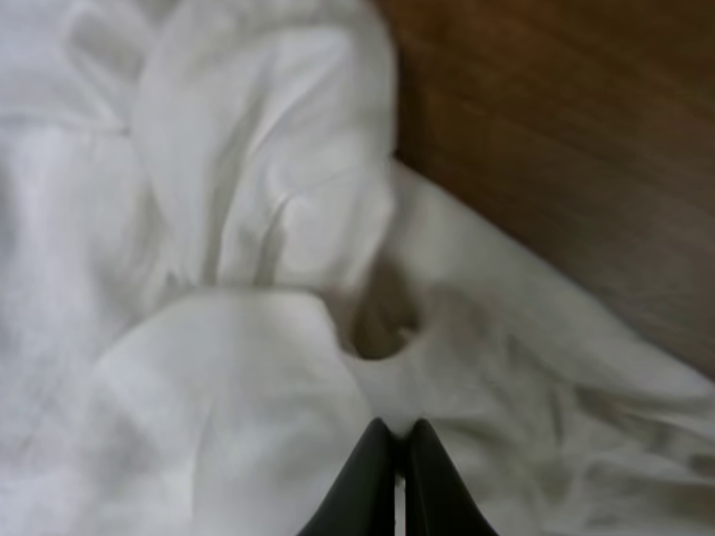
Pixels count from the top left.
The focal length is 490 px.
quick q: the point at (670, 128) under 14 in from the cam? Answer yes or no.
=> Yes
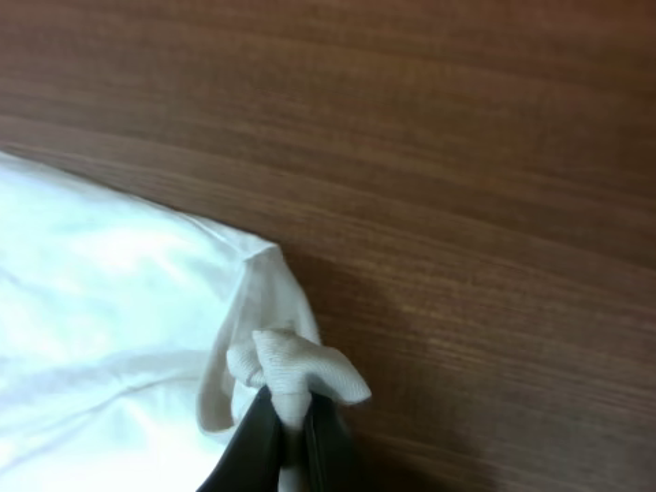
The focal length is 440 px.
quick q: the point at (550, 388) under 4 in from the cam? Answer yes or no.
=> No
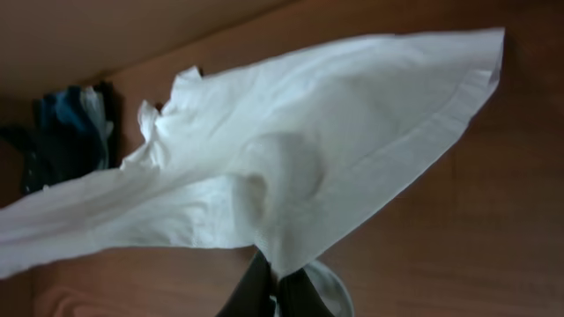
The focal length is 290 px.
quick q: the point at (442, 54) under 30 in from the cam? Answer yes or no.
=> Yes
